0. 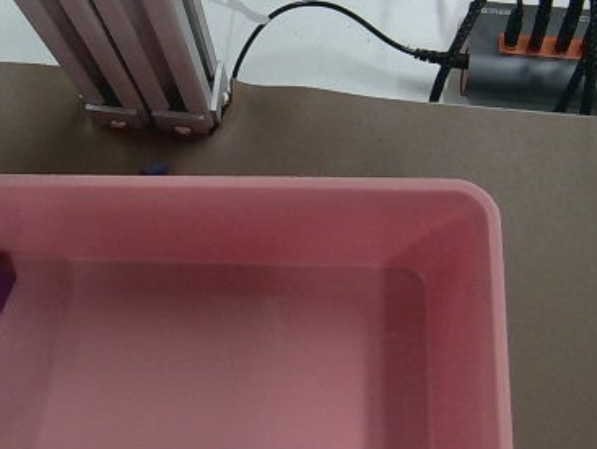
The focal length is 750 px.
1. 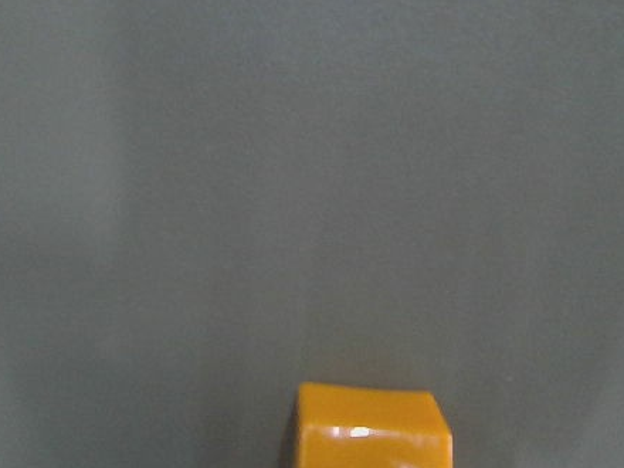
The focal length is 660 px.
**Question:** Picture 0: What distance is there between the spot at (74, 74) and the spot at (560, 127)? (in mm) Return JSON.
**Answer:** {"estimate_mm": 232}

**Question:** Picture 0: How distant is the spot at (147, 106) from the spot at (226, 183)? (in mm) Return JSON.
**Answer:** {"estimate_mm": 109}

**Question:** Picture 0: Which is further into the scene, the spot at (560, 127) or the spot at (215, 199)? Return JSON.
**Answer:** {"estimate": "spot at (560, 127)"}

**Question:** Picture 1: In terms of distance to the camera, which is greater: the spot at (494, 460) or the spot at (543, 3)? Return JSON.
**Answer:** {"estimate": "spot at (494, 460)"}

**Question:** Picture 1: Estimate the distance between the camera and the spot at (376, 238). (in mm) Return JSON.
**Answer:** {"estimate_mm": 148}

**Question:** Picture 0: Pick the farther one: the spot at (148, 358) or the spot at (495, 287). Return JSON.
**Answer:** {"estimate": "spot at (148, 358)"}

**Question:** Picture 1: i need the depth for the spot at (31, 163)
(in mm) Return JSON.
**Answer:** {"estimate_mm": 141}

